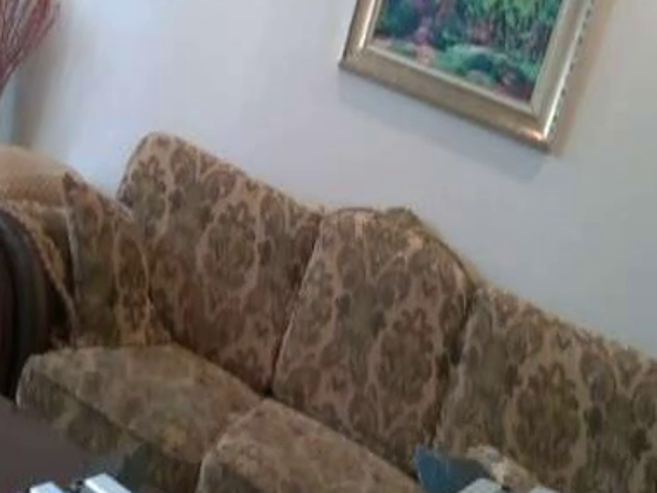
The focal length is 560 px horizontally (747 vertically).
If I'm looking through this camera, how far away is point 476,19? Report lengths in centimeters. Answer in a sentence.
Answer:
From the viewpoint of this photo, point 476,19 is 218.5 centimeters away.
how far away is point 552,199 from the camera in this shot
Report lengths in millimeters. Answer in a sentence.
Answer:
Point 552,199 has a depth from the camera of 2166 millimeters.
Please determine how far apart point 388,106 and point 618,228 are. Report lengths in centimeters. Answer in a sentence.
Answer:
The straight-line distance between point 388,106 and point 618,228 is 87.0 centimeters.
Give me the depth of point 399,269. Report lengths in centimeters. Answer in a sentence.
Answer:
In camera coordinates, point 399,269 has a depth of 193.8 centimeters.
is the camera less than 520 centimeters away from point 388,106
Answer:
yes
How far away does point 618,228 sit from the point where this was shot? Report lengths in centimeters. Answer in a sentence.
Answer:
The z-distance from the camera to point 618,228 is 213.3 centimeters.
